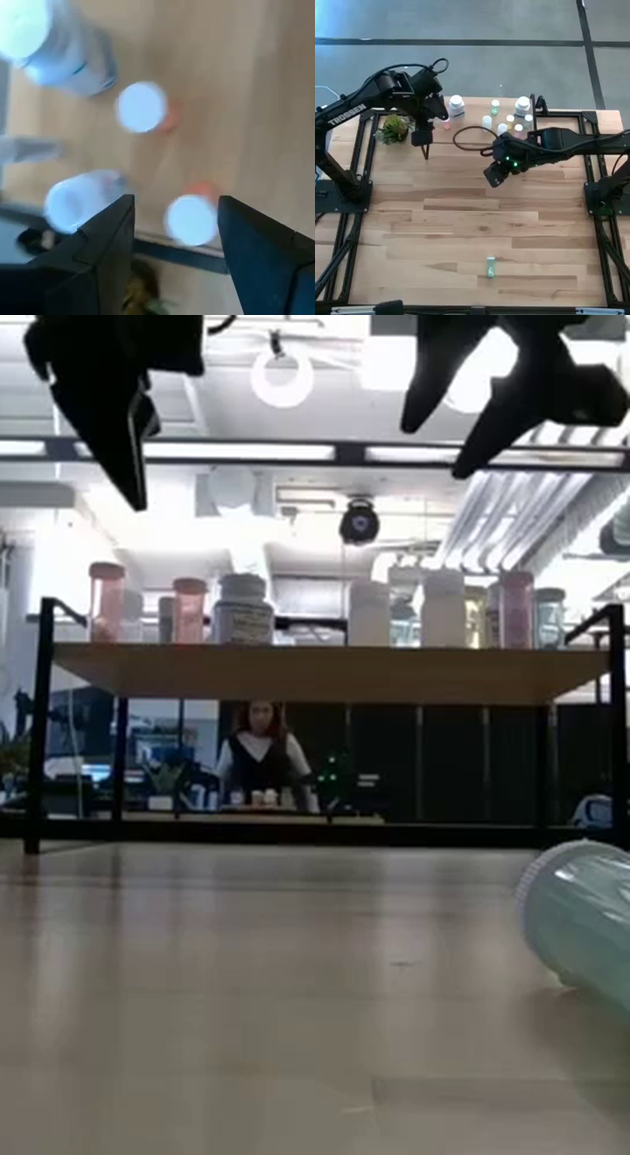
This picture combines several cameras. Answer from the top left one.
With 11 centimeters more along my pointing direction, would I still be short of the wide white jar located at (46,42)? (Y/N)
N
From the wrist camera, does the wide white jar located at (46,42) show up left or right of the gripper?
The answer is left.
